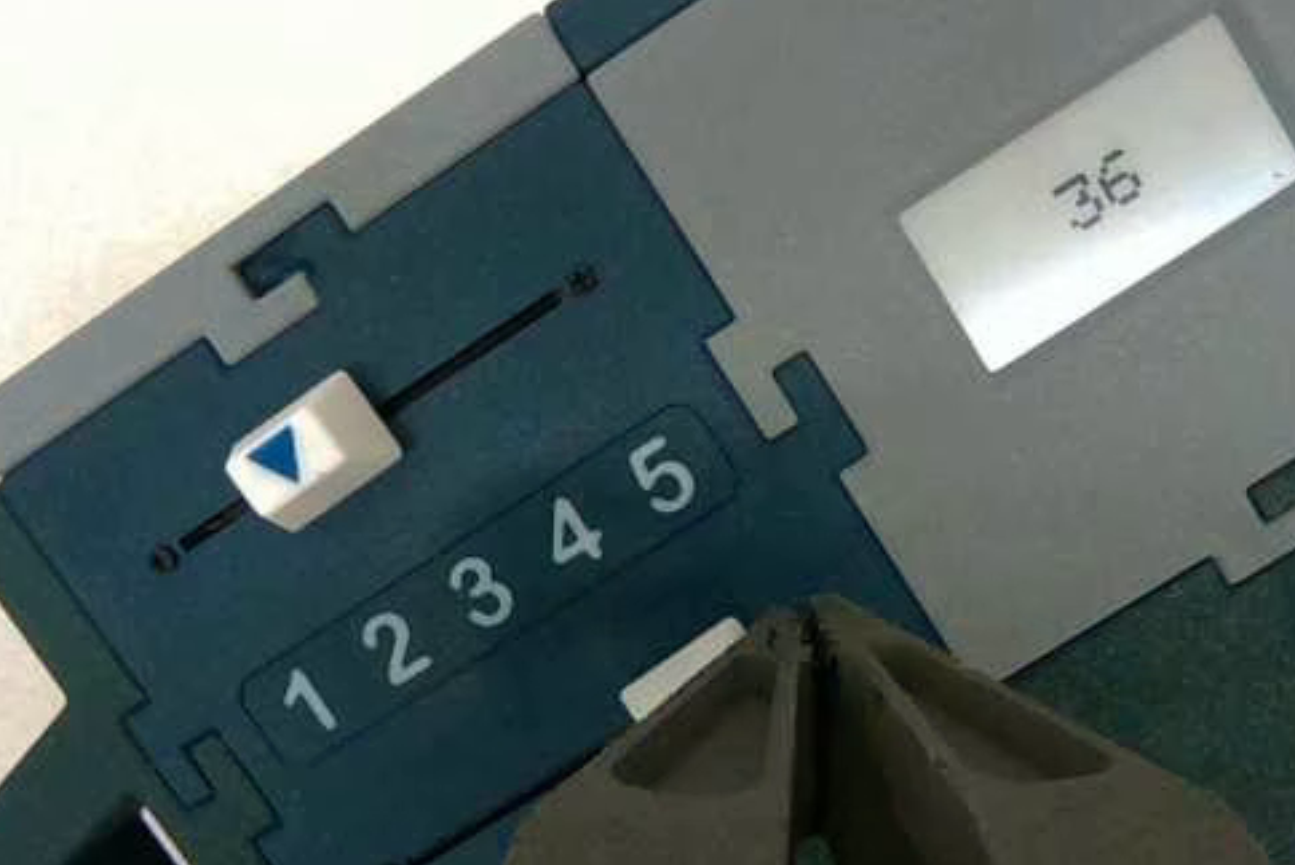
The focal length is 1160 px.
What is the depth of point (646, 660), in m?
0.161
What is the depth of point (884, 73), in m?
0.151
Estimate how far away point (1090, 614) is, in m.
0.159
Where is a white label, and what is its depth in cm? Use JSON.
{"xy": [1162, 153], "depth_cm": 15.2}
